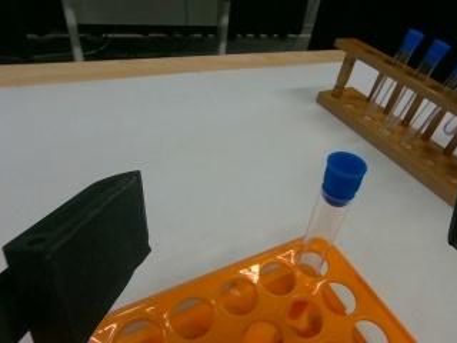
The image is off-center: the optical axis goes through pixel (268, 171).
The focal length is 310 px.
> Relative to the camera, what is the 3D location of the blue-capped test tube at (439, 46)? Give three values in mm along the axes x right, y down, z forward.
(165, -122, 298)
